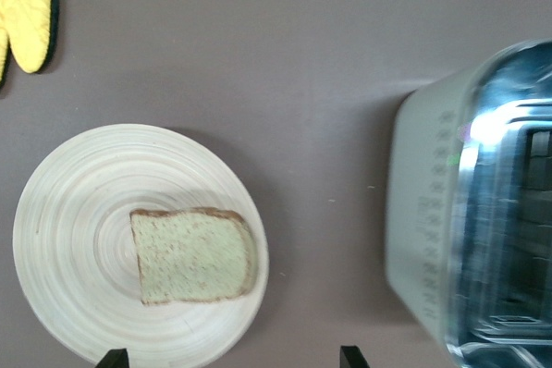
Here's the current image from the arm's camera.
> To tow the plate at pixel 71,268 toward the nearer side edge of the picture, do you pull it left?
Yes
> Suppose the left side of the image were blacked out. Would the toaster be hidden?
No
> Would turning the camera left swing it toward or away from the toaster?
Away from
